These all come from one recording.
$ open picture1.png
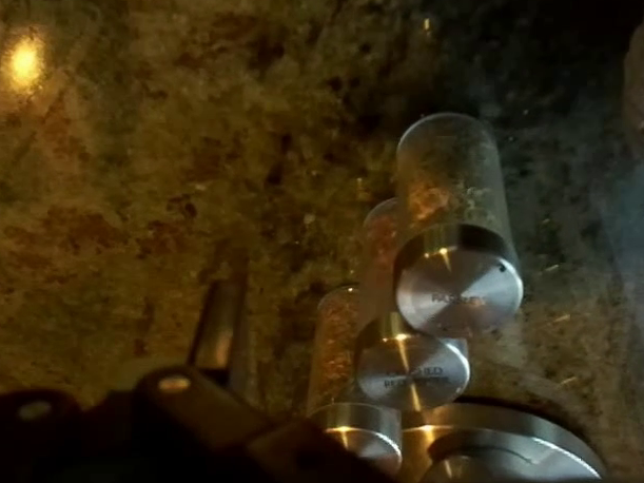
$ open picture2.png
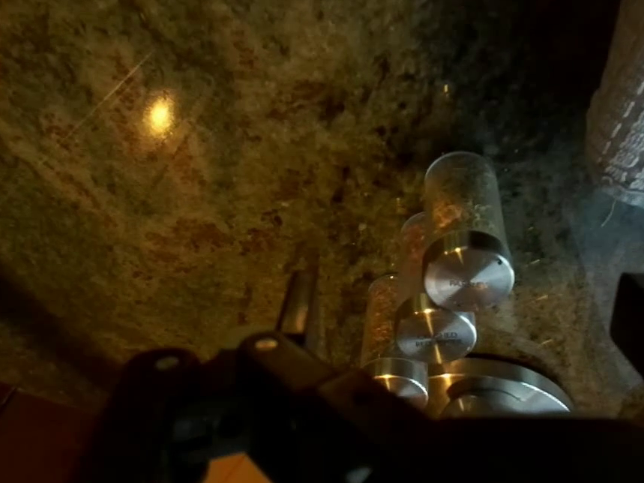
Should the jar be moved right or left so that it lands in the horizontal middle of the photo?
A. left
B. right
A.
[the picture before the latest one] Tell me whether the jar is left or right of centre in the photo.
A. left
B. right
B.
